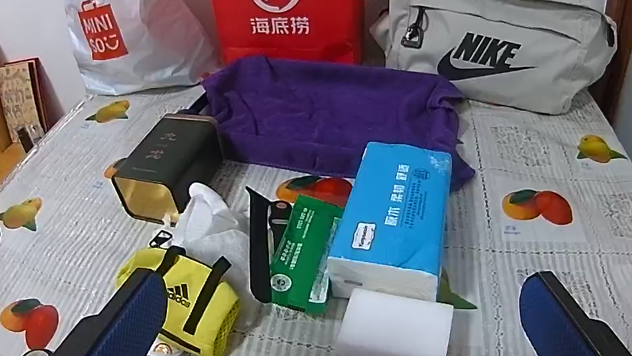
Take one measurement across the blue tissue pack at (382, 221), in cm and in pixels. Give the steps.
True size ≈ 8.4 cm
Endpoints: (342, 217), (443, 228)
Size in the image = √((443 - 342)² + (228 - 217)²) = 102 px
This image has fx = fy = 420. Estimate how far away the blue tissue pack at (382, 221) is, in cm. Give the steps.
Depth = focal length · true size / size in the image = 420 · 8.4 / 102 = 34.6 cm
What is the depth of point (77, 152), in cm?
52.4
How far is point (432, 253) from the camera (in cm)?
31.1
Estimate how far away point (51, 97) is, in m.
0.870
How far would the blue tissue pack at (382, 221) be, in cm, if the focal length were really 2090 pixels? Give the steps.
Depth = focal length · true size / size in the image = 2090 · 8.4 / 102 = 172.1 cm
